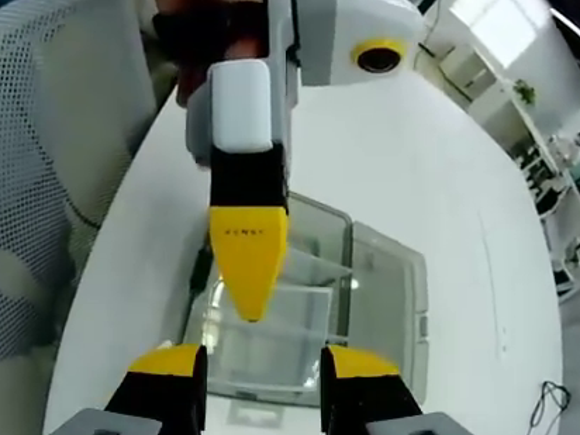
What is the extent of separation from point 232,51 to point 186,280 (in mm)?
172

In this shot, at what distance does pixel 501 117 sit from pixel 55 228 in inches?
156.34

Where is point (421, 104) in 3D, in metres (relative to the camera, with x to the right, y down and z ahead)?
(0.312, -0.259, 0.614)

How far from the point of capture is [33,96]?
13.7 centimetres

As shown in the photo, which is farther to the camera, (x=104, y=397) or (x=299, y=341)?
(x=299, y=341)

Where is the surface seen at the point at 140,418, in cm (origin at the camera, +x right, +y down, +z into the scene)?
(-3.4, 4.8, 5.2)

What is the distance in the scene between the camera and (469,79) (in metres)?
3.638

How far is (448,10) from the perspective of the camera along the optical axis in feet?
10.643

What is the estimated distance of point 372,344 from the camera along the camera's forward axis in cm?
23.7

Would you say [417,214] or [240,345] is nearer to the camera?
[240,345]

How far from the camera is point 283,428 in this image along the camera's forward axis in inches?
7.67

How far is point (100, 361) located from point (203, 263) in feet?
0.345

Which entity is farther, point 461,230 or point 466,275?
point 461,230

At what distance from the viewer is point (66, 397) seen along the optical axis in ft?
0.435

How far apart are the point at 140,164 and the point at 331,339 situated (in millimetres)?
218

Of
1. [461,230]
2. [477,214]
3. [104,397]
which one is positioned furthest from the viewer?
[477,214]

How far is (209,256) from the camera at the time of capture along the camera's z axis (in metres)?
0.188

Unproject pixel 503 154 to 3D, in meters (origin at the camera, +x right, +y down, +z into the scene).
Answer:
(0.795, -0.228, 0.879)

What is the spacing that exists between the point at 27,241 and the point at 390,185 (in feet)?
1.370

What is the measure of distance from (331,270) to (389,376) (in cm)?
14.8

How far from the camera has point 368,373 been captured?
0.272 feet

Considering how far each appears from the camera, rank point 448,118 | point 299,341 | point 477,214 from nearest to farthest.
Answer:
point 299,341 → point 477,214 → point 448,118

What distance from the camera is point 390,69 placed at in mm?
136
